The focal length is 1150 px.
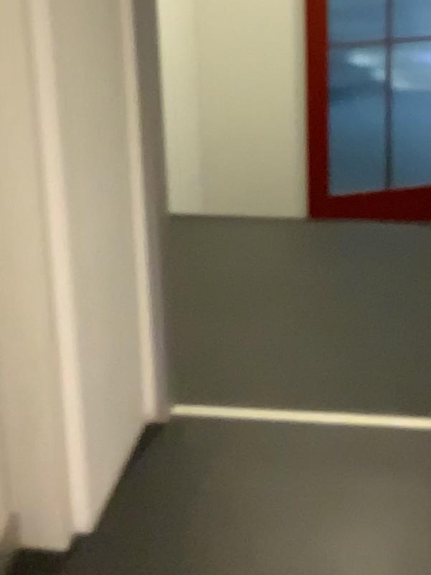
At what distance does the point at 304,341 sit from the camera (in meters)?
3.25

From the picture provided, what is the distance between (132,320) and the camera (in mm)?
2736

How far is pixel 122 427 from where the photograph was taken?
9.13ft

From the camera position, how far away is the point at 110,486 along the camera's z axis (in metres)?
2.65

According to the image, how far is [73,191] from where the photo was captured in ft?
7.54

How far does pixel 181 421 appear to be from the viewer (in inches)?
113

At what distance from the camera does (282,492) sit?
2608 millimetres

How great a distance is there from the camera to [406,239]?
3.89m
